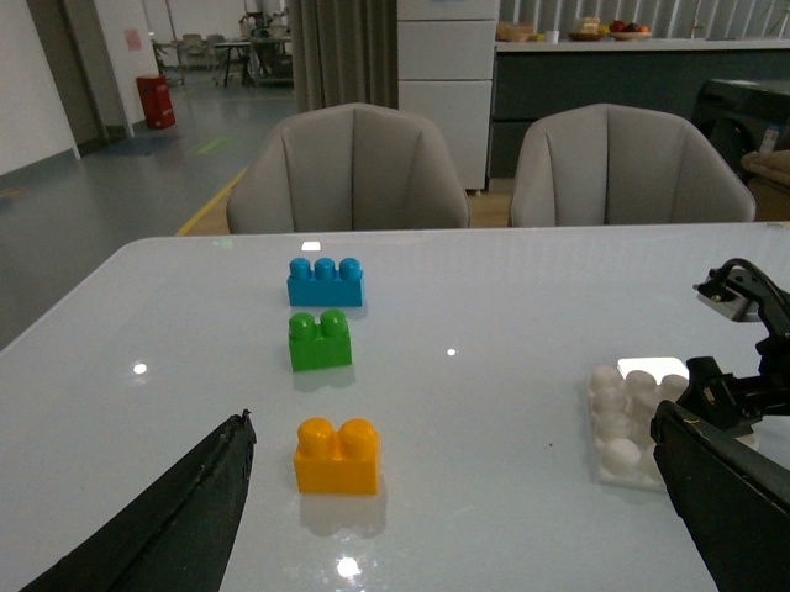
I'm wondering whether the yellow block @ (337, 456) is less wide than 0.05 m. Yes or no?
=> No.
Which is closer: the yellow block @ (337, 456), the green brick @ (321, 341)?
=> The yellow block is in front.
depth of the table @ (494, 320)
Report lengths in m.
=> 0.618 m.
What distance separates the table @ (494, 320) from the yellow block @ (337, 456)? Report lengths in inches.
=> It's about 12.4 in.
